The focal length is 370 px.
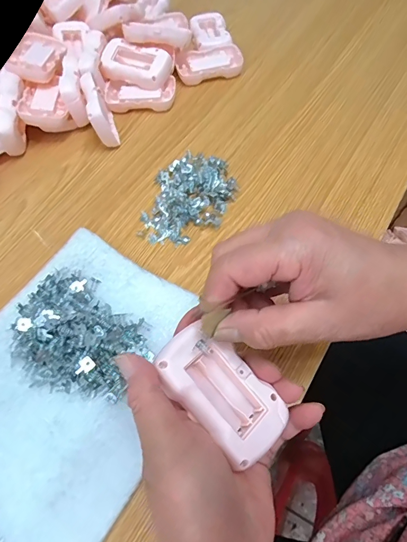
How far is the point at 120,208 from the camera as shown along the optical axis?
39.7 cm

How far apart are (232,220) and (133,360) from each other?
20.5 centimetres

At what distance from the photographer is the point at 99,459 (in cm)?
26.8

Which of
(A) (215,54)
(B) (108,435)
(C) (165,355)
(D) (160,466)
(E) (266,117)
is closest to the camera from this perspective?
(D) (160,466)

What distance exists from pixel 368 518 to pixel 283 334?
220 mm

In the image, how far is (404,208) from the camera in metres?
1.02

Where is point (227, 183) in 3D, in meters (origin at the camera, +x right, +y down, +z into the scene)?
(0.026, -0.095, 0.398)

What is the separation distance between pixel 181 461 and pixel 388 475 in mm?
235

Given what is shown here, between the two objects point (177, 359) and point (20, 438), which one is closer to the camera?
point (177, 359)

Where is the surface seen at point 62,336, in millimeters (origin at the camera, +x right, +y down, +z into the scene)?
(-113, 53, 295)

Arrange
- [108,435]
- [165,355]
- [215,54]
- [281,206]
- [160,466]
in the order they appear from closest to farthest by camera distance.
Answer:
[160,466] < [165,355] < [108,435] < [281,206] < [215,54]

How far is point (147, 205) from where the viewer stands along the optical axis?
1.295 ft

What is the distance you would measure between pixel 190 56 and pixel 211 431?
0.49 meters

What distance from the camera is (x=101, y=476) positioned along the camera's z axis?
0.26 metres

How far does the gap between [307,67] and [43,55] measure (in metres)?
0.35

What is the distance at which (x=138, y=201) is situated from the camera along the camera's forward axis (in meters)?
0.40

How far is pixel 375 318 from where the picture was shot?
0.20m

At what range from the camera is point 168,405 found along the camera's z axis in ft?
0.66

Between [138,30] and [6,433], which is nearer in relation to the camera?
[6,433]

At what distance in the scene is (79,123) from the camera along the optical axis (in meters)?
0.44

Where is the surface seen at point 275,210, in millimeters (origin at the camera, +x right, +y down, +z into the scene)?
(75, -64, 385)

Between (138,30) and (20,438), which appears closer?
(20,438)

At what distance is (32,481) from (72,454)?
31mm
